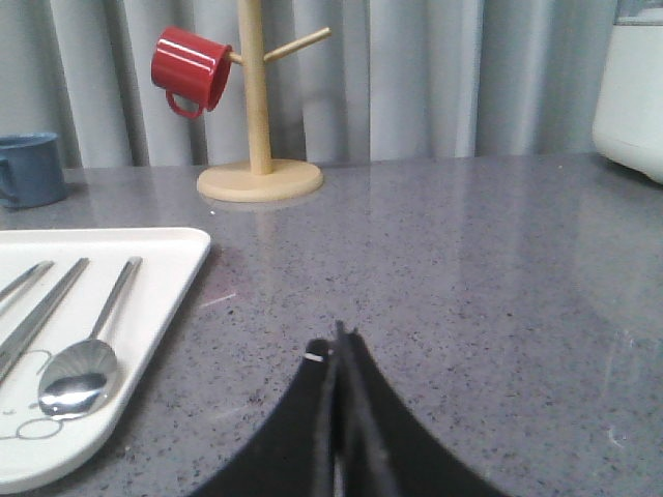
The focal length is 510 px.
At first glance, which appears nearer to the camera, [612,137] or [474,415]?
[474,415]

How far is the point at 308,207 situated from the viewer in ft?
1.728

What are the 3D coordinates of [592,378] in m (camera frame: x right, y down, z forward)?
(0.135, 0.073, 0.264)

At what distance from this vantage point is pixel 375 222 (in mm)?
482

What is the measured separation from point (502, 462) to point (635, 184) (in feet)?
1.533

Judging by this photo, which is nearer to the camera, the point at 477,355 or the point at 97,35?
the point at 477,355

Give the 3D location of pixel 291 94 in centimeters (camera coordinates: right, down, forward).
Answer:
(-4.9, -19.0, 68.4)

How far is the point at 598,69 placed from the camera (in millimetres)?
662

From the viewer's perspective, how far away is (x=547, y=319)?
1.037ft

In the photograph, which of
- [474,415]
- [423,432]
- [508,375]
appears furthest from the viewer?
[508,375]

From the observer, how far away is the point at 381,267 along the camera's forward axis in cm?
38.9

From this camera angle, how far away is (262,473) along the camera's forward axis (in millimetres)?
66

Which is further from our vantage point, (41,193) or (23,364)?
(41,193)

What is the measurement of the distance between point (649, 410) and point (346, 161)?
51.9 centimetres

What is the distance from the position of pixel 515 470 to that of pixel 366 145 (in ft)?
1.777

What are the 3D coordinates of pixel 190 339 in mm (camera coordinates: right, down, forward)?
(-83, 62, 307)

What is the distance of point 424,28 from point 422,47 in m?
0.022

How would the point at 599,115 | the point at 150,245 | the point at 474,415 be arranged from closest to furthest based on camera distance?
the point at 474,415 → the point at 150,245 → the point at 599,115

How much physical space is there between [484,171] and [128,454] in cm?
52.9

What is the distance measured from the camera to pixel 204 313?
0.334 metres

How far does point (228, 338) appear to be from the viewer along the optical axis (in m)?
0.307

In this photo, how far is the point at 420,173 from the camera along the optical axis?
63.9 centimetres

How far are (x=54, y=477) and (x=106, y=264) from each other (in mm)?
224
